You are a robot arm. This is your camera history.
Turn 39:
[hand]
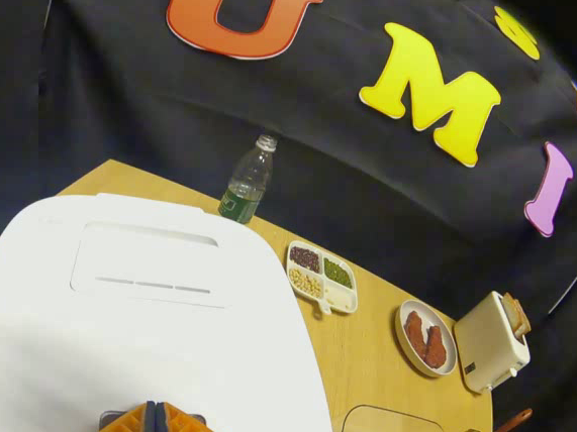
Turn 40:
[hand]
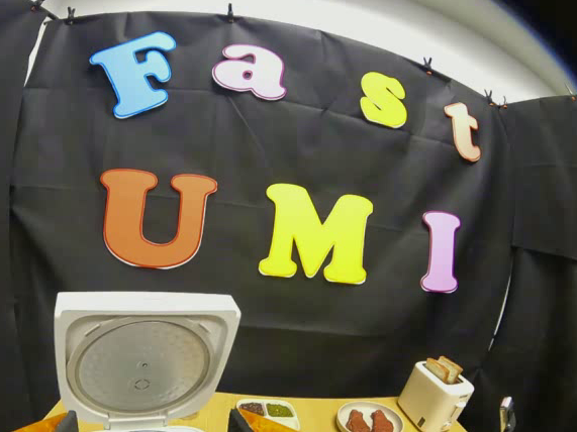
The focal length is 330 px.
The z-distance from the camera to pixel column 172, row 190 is 820 millimetres.
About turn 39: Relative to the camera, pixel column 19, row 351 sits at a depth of 101 millimetres.
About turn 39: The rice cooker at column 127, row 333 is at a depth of 145 millimetres.
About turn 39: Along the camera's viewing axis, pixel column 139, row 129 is 644 millimetres out.
